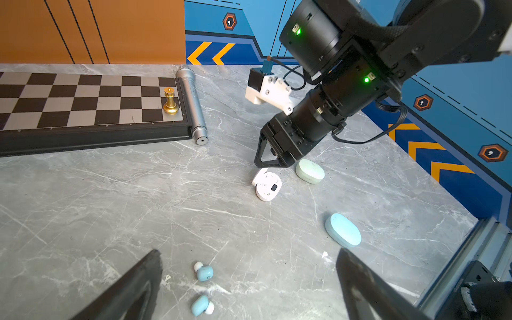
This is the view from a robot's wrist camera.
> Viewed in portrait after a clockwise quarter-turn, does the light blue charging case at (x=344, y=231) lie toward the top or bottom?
bottom
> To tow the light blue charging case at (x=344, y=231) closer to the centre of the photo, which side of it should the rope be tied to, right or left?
left
